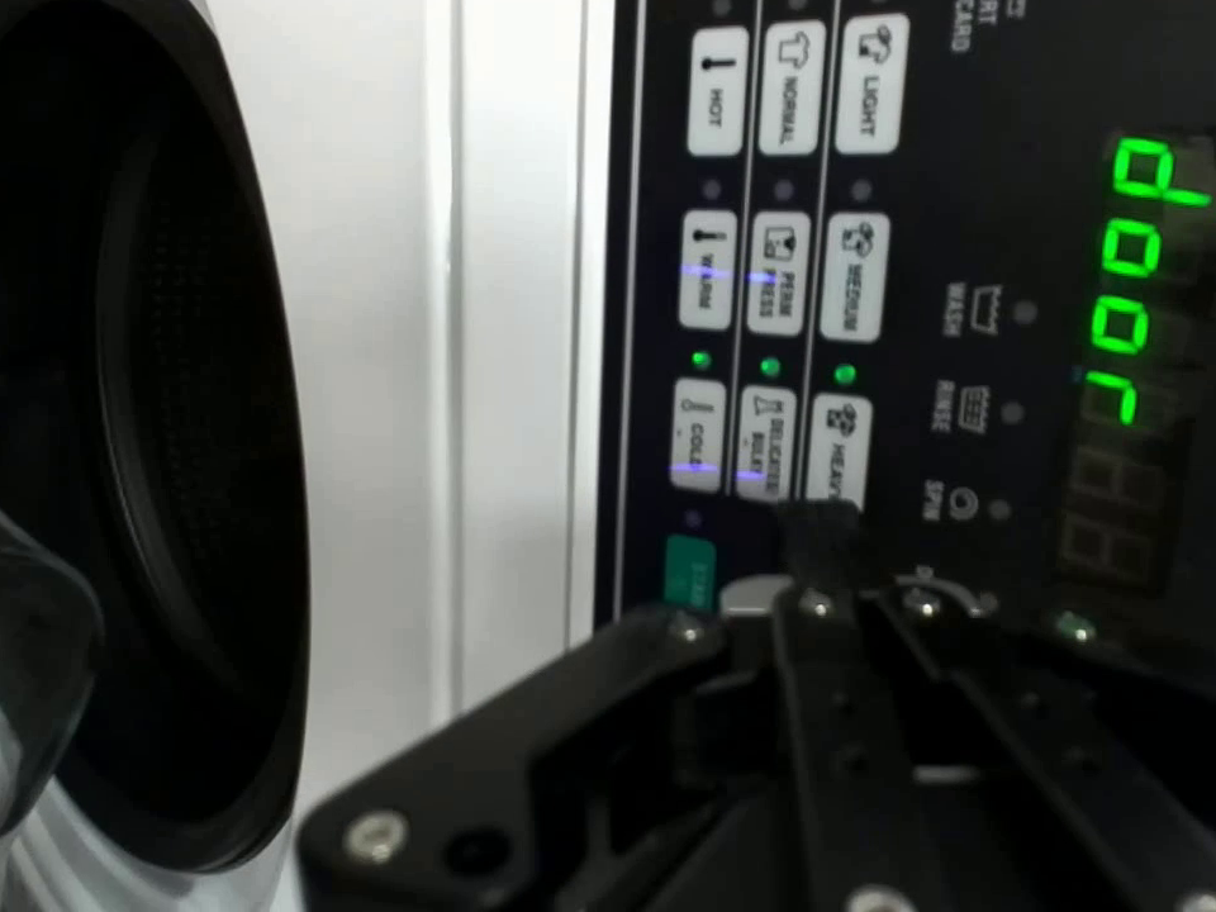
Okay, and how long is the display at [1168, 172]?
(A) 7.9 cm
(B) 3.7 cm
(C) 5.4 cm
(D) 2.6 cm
A
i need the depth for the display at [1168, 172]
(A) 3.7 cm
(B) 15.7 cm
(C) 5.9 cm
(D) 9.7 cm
B
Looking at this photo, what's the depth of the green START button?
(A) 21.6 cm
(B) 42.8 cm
A
